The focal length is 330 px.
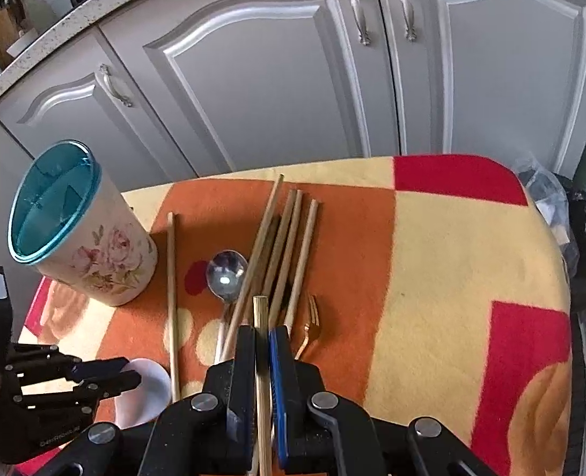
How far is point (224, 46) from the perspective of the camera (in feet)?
1.500

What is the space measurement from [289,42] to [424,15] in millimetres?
211

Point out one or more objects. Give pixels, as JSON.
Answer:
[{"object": "single light wooden chopstick", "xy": [263, 409]}]

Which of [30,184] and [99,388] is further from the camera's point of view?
[30,184]

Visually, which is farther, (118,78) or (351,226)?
(118,78)

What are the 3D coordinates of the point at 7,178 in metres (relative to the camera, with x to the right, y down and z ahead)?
(-0.721, -0.166, 0.601)

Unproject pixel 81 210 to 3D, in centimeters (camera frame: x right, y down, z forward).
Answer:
(-16.2, -2.3, 21.7)

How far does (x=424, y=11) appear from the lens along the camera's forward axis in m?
0.369

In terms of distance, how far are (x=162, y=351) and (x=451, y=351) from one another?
23.2cm

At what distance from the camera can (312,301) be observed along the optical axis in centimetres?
24.8

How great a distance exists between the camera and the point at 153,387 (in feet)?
0.785

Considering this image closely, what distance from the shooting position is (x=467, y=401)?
178 millimetres

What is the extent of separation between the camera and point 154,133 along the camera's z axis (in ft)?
2.024

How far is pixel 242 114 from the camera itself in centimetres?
57.1

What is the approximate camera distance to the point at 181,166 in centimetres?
69.8

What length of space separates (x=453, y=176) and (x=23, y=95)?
818mm

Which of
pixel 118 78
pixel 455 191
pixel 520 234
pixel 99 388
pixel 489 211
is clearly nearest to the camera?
pixel 99 388

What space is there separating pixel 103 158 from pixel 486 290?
789 millimetres
